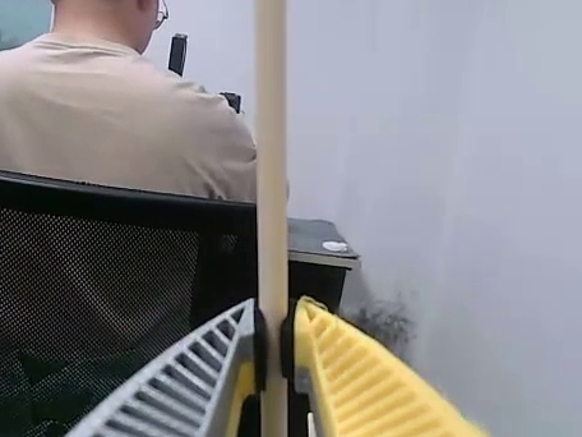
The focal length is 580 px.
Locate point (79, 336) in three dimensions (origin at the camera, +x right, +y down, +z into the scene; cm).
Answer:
(-21.2, 11.8, 59.1)

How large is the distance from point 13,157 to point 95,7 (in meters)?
0.23

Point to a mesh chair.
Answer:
(64, 256)

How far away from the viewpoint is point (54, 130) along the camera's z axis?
2.172 ft

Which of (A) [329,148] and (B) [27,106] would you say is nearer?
(B) [27,106]

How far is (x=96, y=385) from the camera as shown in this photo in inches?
23.08

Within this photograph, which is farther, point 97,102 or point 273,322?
point 97,102

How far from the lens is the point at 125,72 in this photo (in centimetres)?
70.5

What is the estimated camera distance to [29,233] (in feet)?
1.82

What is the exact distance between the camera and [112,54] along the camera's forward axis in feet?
2.37

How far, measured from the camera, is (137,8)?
2.545ft

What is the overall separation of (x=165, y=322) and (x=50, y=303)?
112 millimetres

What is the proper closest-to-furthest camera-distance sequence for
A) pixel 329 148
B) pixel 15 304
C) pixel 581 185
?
pixel 15 304, pixel 581 185, pixel 329 148

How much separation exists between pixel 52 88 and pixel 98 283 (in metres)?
0.24

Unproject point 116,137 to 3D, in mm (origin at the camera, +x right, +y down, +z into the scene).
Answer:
(-201, -94, 674)

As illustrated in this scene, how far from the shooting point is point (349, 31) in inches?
71.48

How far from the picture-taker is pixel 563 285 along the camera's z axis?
1036 millimetres

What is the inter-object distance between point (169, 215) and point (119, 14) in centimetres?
35.7
